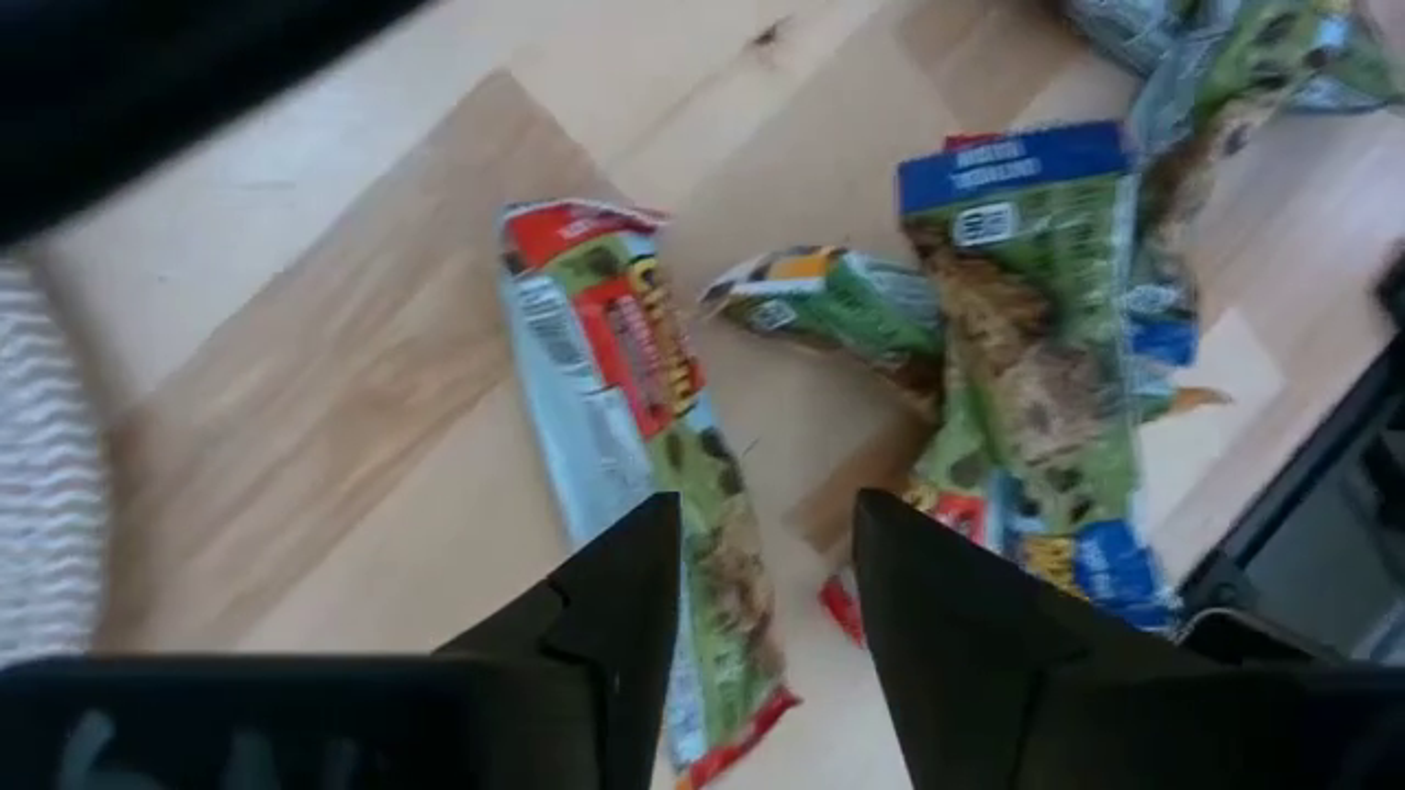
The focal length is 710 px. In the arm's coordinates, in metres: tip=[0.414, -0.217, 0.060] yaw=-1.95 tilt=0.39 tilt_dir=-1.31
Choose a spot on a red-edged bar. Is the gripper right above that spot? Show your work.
Red-edged bar: pixel (626, 439)
Going straight down, the gripper lands at: (695, 472)
Error right in the image ≈ -0.014 m
Error up in the image ≈ 0.008 m
Image right, in the arm's axes = (cos(yaw), sin(yaw)) = (cos(-1.95), sin(-1.95)) = (-0.370, -0.929)
Image up, in the arm's axes = (-sin(yaw), cos(yaw)) = (0.929, -0.370)
Move = error right × image right + error up × image up = -0.014 × (-0.370, -0.929) + 0.008 × (0.929, -0.370) = (0.013, 0.010) m
New position = tip + move = (0.414, -0.217) + (0.013, 0.010) = (0.427, -0.207) m
Length of the move = √(0.013² + 0.010²) = 0.016 m
Lined up (within 0.02 m)? 0.016 < 0.02, so yes
